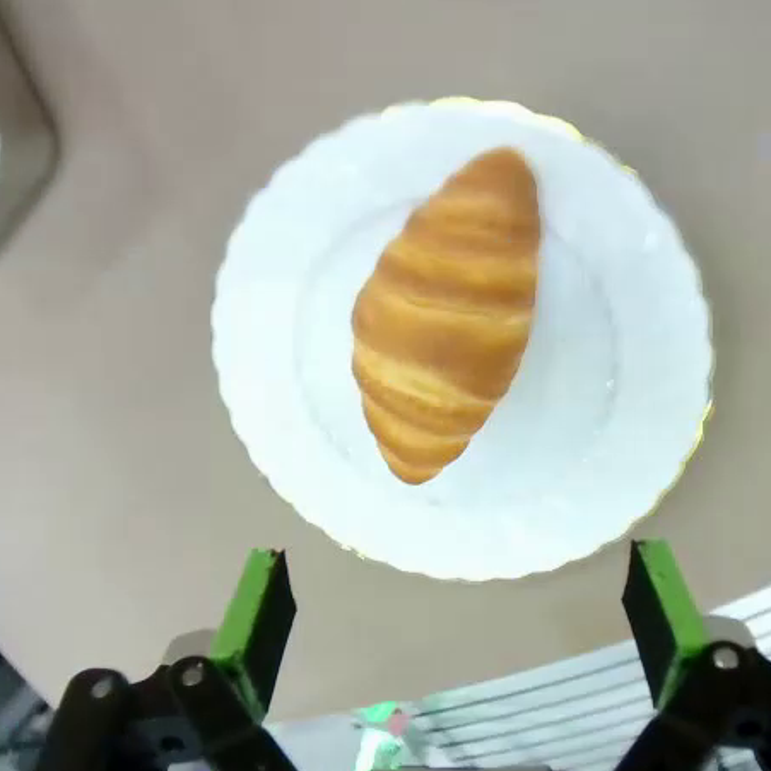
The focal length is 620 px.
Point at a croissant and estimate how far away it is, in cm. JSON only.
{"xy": [441, 310], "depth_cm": 21.4}
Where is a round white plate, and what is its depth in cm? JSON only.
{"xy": [594, 431], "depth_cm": 26.4}
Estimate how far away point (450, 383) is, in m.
0.222
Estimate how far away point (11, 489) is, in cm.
38.7
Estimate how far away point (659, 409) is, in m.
0.247
